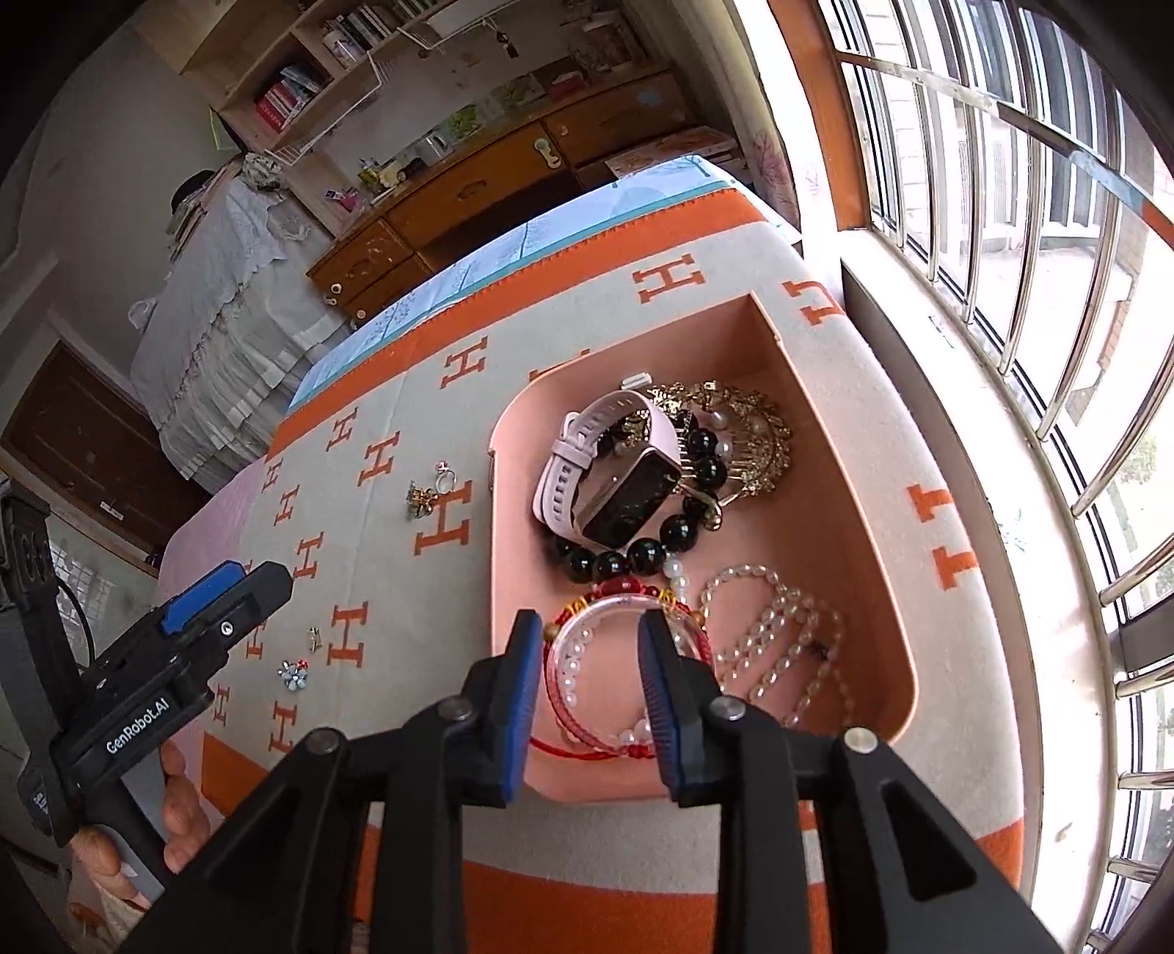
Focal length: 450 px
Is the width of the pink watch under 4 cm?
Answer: No.
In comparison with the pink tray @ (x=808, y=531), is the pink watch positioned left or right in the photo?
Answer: Left.
